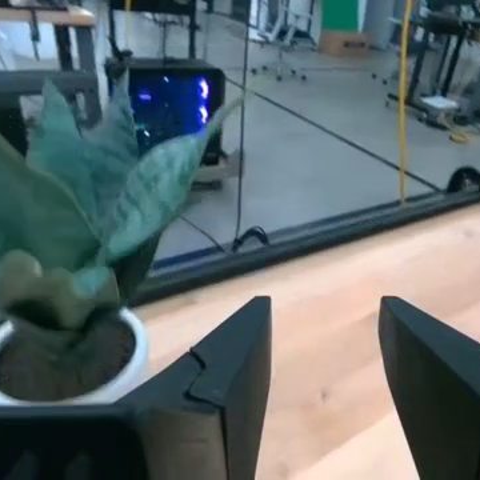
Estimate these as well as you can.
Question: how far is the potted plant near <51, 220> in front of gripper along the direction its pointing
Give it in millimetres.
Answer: about 92 mm

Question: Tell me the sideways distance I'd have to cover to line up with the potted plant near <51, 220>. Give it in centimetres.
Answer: left: 12.0 cm

